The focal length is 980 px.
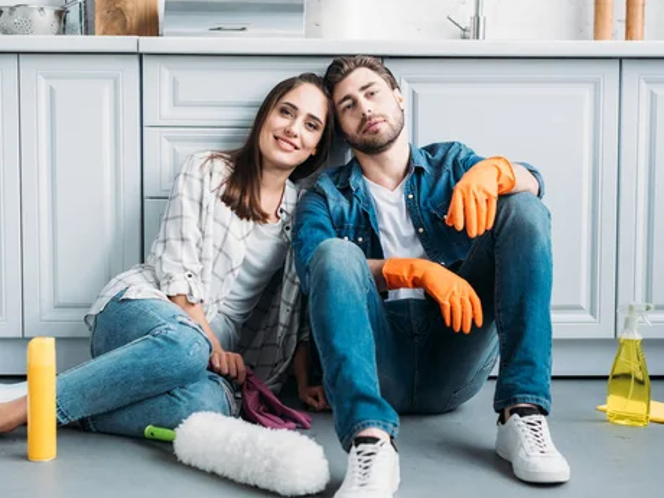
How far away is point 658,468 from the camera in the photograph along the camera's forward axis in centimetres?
191

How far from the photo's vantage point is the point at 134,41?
2.55m

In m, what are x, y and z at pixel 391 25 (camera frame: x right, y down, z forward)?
(0.20, -0.74, 3.22)

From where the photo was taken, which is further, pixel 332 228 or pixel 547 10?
pixel 547 10

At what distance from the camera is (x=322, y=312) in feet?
5.91

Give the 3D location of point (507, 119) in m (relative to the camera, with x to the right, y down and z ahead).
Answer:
(0.47, -0.35, 2.63)

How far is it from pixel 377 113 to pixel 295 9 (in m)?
0.68

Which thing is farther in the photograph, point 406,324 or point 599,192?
point 599,192

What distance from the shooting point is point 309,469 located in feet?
5.57

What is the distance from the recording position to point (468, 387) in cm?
224

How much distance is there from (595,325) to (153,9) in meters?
1.67

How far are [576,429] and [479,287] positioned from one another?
0.41 m

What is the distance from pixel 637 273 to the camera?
8.78 ft

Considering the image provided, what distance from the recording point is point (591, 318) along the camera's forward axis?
2.67m

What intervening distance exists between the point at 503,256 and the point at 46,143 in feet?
4.37

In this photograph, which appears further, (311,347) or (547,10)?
(547,10)

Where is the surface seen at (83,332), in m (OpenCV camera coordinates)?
(-0.67, 0.23, 2.64)

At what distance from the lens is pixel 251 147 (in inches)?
95.8

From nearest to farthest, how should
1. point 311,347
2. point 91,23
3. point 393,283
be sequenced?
1. point 393,283
2. point 311,347
3. point 91,23

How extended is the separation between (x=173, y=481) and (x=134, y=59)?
124cm

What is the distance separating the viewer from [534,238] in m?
1.91

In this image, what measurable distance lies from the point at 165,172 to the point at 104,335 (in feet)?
1.91

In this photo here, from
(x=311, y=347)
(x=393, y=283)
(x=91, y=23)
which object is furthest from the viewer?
(x=91, y=23)
